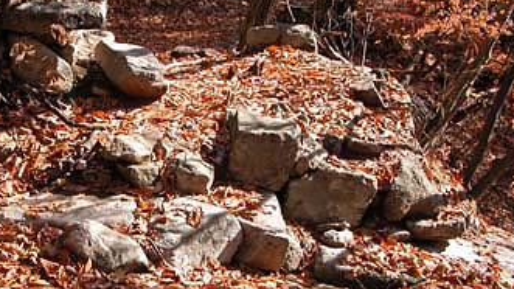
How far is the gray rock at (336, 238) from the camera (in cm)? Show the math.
Edge pixels: (318, 238), (354, 238)
Physical size ≈ 33.8 cm
Apparent size = 354 − 318 = 36 px
Focal length ≈ 630 px
Depth = focal length × physical size ÷ apparent size = 630 × 33.8 ÷ 36 = 591.5 cm
